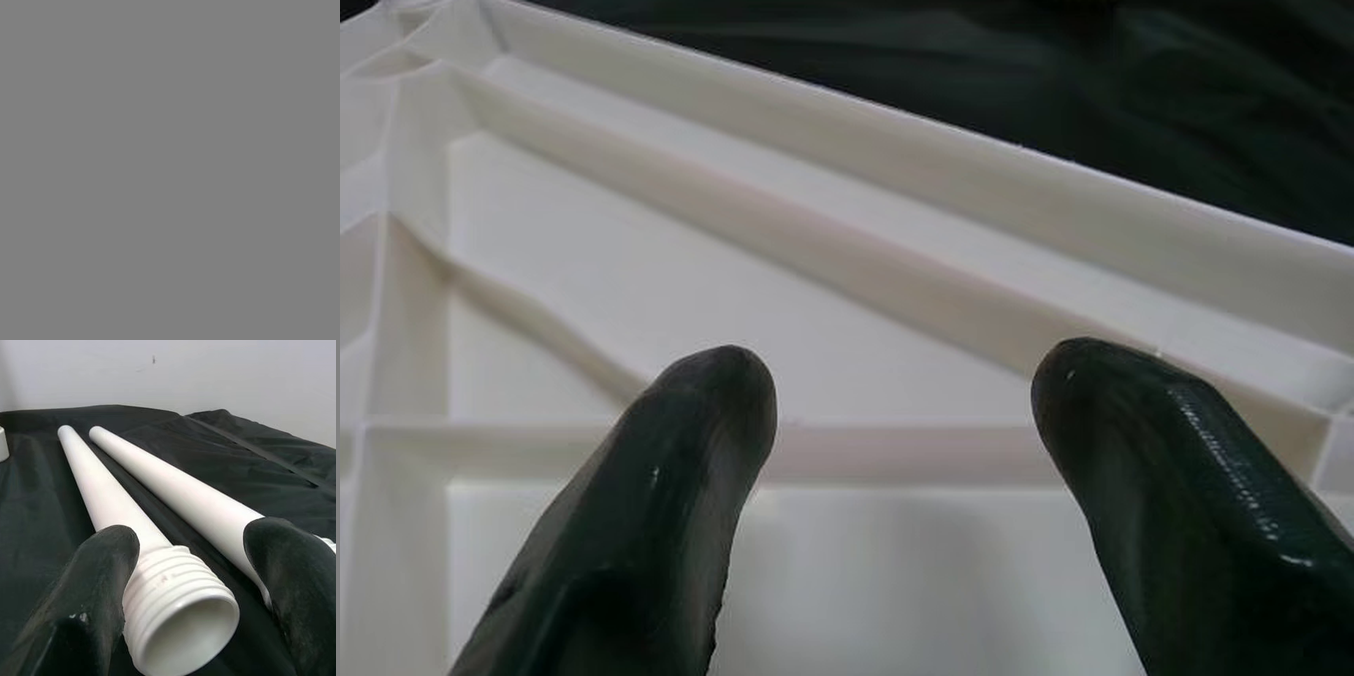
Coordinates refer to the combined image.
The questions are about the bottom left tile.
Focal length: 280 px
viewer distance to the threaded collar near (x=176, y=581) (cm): 9.8
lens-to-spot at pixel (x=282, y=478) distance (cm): 29.8
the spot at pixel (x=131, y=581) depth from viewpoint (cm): 10.6
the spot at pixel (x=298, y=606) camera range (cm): 6.8
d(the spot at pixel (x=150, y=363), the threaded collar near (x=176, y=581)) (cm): 53.8
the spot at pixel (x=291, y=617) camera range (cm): 7.0
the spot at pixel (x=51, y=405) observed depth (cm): 51.6
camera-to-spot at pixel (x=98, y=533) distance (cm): 9.0
